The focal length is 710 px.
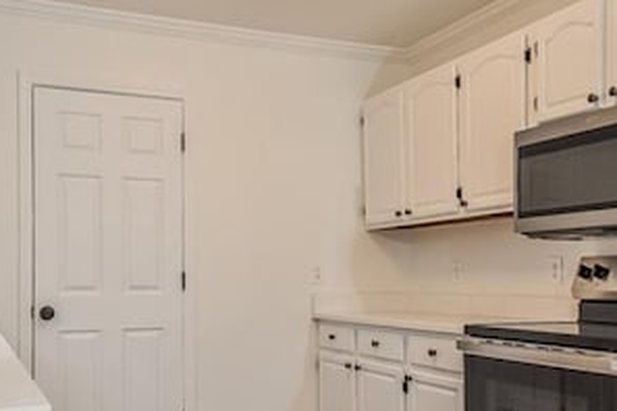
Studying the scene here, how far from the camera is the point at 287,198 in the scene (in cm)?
414

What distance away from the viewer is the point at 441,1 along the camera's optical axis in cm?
380

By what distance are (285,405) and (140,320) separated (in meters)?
0.99

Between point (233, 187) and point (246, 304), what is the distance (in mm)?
660

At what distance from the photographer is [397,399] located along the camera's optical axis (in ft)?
10.8

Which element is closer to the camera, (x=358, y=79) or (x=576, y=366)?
(x=576, y=366)

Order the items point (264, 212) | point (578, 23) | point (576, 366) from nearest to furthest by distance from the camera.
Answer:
1. point (576, 366)
2. point (578, 23)
3. point (264, 212)

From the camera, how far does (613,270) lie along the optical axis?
2891mm

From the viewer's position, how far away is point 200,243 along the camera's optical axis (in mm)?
3877

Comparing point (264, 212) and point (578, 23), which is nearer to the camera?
point (578, 23)

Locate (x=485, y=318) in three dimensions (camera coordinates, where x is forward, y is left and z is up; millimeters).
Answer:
(3570, -876, -573)

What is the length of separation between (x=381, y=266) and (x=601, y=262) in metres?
1.58

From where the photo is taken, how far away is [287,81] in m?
4.22

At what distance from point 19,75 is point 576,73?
2558mm

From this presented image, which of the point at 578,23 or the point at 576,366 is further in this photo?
the point at 578,23

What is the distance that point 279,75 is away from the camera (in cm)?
421

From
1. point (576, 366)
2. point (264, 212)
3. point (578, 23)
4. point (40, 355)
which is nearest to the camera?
point (576, 366)

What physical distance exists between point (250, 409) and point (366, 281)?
41.2 inches

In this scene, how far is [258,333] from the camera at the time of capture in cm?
397

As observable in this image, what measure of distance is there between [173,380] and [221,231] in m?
0.87

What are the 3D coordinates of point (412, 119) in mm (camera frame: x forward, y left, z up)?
(3812, -530, 434)

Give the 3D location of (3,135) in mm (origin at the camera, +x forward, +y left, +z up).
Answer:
(3466, 1517, 342)

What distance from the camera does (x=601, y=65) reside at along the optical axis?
2763 millimetres
